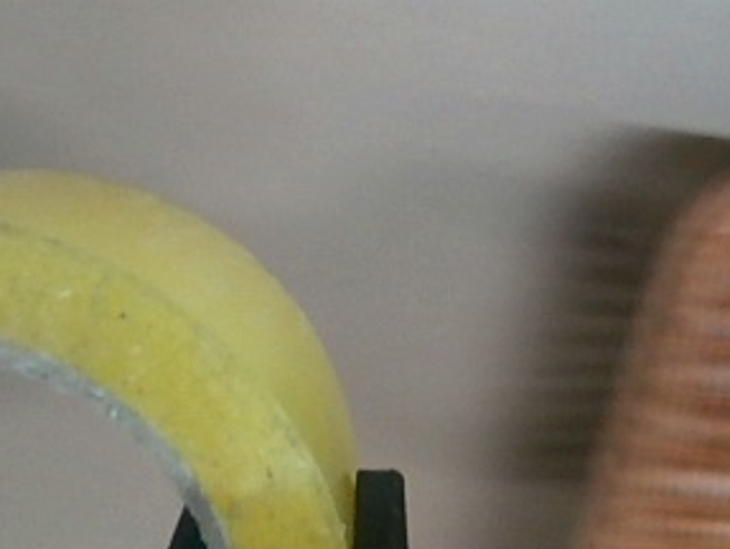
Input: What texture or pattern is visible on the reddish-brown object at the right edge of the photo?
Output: Roughly horizontal ridges or bands
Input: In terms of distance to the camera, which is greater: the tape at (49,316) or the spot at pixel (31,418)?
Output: The spot at pixel (31,418).
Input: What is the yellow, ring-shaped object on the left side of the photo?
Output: It is a roll of tape.
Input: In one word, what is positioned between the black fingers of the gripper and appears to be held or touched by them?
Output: Tape
